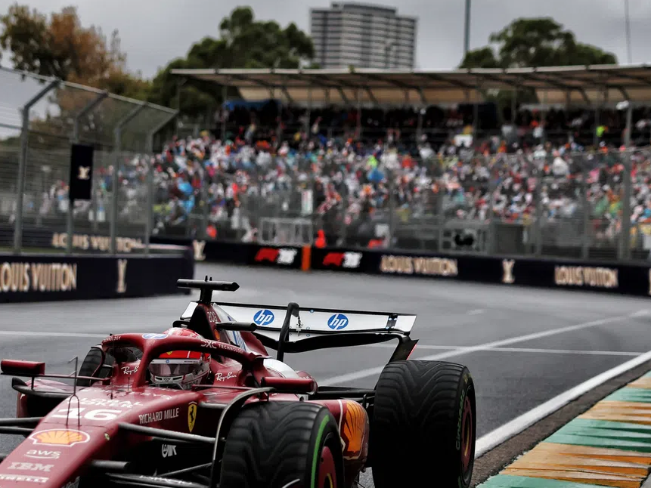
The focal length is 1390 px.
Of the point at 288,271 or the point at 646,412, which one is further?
the point at 288,271

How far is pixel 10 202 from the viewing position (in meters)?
21.0

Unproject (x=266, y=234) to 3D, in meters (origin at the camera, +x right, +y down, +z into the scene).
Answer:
(-1.77, -0.28, 41.56)

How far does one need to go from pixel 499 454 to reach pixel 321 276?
28.3 meters

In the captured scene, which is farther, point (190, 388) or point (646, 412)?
point (646, 412)

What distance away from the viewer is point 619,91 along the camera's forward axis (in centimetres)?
4937

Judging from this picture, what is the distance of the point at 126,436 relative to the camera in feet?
15.7

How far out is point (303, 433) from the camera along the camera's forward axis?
176 inches

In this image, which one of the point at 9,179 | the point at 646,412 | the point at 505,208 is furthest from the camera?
the point at 505,208

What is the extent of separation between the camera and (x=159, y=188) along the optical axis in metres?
42.4

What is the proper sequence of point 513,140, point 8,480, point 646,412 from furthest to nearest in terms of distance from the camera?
1. point 513,140
2. point 646,412
3. point 8,480

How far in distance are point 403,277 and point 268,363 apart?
31.6 m

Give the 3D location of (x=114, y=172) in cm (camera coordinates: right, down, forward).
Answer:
(-365, -123, 2402)

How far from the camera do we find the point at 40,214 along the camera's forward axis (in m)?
21.8

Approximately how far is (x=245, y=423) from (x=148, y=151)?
21.4m

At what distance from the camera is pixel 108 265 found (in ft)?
77.1

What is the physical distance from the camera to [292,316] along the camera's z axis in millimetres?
7535

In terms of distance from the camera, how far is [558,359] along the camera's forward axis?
14609 mm

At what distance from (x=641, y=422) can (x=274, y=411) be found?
5767mm

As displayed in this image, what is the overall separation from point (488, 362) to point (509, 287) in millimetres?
20722

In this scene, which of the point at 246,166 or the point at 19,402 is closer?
the point at 19,402

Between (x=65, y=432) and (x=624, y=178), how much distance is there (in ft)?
93.5

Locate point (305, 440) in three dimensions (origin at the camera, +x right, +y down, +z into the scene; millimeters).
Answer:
(-66, 634, 4449)
